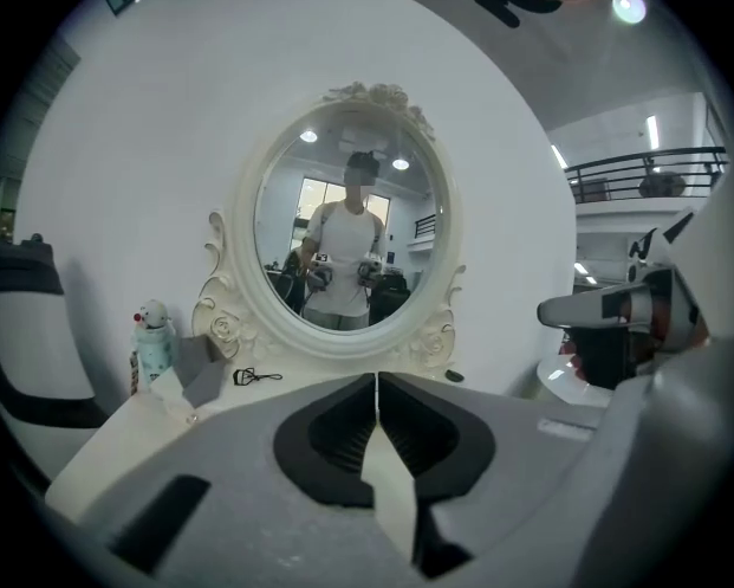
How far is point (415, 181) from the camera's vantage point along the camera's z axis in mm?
428

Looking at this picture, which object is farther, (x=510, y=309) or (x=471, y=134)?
(x=510, y=309)

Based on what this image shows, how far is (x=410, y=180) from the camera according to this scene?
425mm

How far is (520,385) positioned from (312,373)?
1182mm

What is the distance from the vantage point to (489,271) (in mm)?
536

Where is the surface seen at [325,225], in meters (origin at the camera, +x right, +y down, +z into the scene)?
(-0.096, -0.159, 0.391)

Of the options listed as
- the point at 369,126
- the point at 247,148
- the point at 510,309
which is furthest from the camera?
the point at 510,309

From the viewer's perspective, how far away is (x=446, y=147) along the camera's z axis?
0.40 m

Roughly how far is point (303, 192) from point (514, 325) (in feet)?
3.06

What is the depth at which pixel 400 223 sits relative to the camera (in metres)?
0.44

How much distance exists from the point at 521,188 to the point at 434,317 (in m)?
0.70

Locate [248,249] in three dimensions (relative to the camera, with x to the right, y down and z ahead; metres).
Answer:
(-0.235, -0.088, 0.313)

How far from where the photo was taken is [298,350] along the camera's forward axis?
14.49 inches

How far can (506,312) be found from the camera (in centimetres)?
61.2

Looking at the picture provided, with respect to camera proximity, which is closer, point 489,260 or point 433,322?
point 433,322

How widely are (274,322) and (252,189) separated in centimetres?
27.4

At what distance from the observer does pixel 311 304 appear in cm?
40.6

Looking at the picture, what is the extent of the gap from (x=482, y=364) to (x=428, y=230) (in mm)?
571

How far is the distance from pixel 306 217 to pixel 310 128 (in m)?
0.23

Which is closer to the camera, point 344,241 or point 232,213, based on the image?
point 232,213

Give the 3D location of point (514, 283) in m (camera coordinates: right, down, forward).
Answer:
(0.600, -0.040, 0.600)

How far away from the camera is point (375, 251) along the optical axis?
436mm

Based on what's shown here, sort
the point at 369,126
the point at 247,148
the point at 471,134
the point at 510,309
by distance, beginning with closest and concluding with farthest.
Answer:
the point at 247,148
the point at 369,126
the point at 471,134
the point at 510,309
